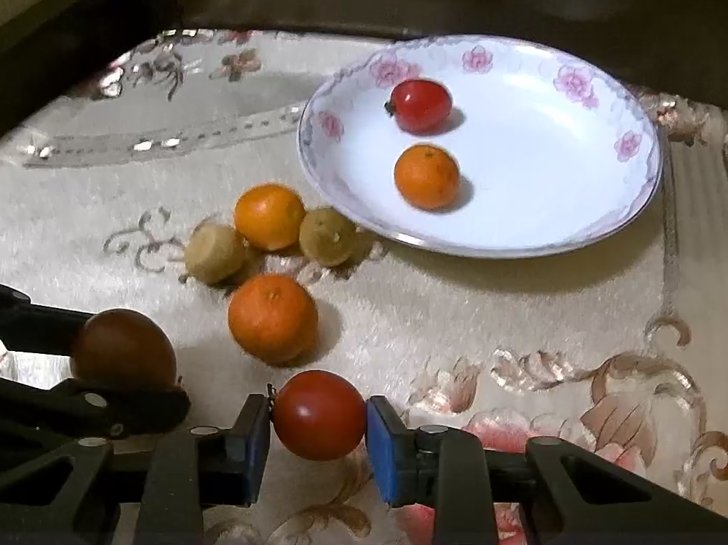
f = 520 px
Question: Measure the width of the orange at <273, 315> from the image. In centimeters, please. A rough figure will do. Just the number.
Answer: 3

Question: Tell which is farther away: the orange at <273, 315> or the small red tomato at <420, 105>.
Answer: small red tomato

